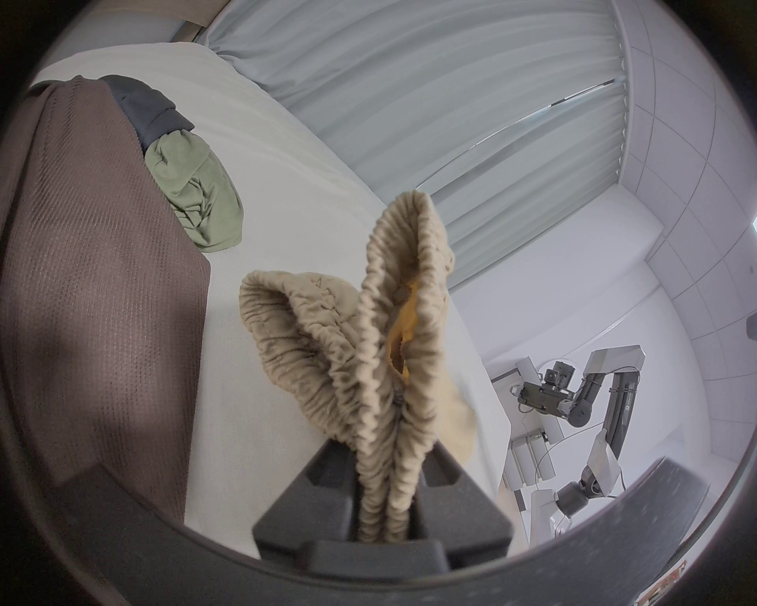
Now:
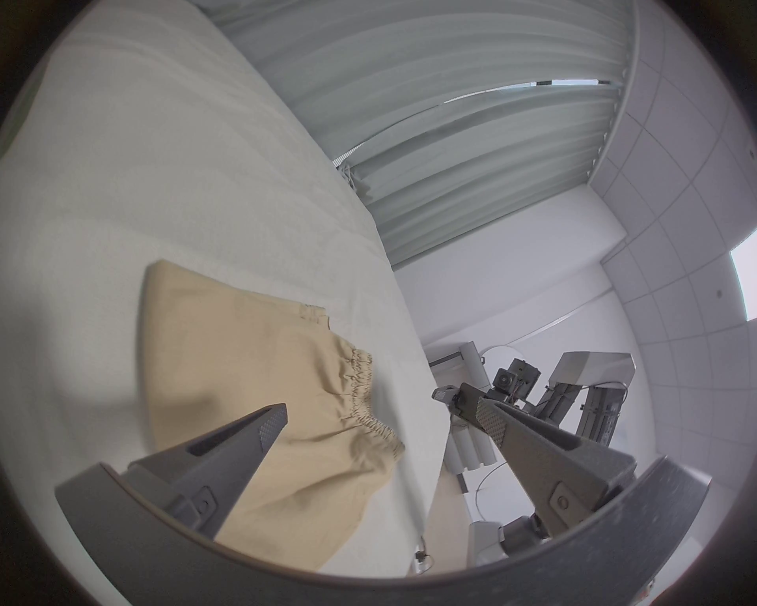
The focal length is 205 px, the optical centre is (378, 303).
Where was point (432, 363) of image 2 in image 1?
[493, 380]
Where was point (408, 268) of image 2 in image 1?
[464, 290]
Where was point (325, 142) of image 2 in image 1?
[382, 194]
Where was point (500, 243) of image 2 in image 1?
[546, 257]
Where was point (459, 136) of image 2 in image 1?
[494, 170]
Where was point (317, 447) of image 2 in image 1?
[452, 401]
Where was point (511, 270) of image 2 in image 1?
[559, 282]
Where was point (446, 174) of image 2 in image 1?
[488, 204]
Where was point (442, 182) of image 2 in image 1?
[484, 211]
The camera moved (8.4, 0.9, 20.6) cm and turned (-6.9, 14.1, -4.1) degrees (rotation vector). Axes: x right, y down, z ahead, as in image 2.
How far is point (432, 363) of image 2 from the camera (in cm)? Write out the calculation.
Same point in image 1: (493, 380)
Lens distortion: too large to triangulate
Depth by eye ≈ 231.3 cm
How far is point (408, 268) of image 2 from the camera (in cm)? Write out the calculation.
Same point in image 1: (464, 290)
Lens distortion: small
Corrected for the turn = (464, 290) rotated by (6.9, -14.1, 4.1) degrees = (411, 271)
Disparity in x = 411 − 408 = 3 px, too small to triangulate
Depth by eye ≈ 213.5 cm
